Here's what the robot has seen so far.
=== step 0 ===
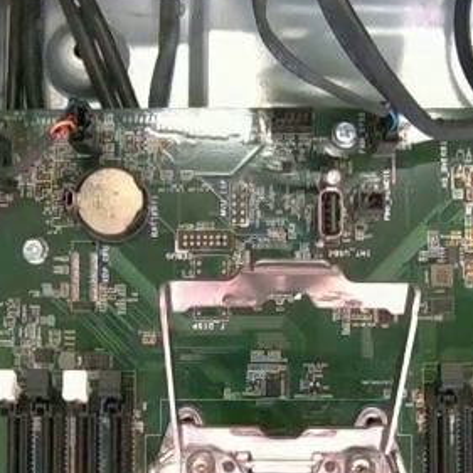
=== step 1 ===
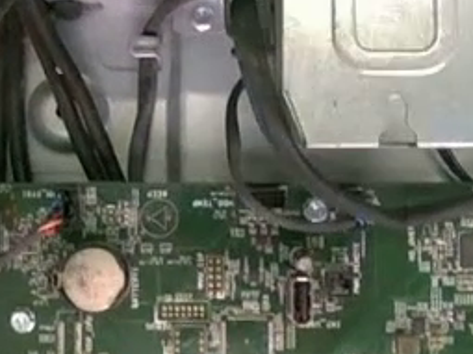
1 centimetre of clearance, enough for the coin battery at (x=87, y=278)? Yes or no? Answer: no
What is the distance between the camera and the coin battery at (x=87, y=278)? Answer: 23.1 centimetres
